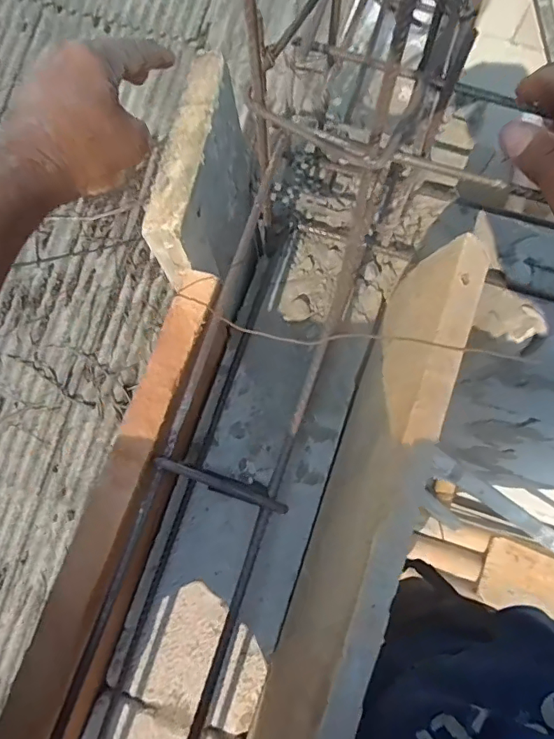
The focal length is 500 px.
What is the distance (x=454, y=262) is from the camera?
265 mm

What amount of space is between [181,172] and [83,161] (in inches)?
3.28

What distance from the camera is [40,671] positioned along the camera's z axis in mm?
204

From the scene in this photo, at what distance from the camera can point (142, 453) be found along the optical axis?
0.775ft

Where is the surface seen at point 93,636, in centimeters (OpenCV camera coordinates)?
(-8.0, 11.6, 21.9)

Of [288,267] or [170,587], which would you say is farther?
[288,267]

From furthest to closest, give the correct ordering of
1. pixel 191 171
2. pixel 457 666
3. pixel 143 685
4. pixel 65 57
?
pixel 457 666 → pixel 143 685 → pixel 65 57 → pixel 191 171

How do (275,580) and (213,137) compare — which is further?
(275,580)

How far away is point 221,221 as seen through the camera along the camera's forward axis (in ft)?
0.97

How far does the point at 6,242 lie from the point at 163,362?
0.11 metres

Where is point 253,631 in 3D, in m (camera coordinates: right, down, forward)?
(-0.016, 0.171, 0.329)

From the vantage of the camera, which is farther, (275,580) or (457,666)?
(457,666)

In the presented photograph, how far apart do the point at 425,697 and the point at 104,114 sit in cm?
40.8

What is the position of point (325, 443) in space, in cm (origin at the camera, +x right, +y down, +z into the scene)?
(3.5, 5.2, 35.8)

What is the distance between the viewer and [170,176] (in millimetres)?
234

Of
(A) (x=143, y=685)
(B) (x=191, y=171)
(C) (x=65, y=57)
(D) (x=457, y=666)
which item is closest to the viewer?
(B) (x=191, y=171)

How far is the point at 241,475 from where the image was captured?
0.35 metres

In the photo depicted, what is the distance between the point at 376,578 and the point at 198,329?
0.473 ft

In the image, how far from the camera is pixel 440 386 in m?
0.25

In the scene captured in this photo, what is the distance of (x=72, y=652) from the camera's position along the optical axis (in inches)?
8.29

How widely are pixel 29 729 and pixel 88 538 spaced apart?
72 millimetres

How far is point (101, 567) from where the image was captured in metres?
0.23

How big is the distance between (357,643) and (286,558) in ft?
0.41
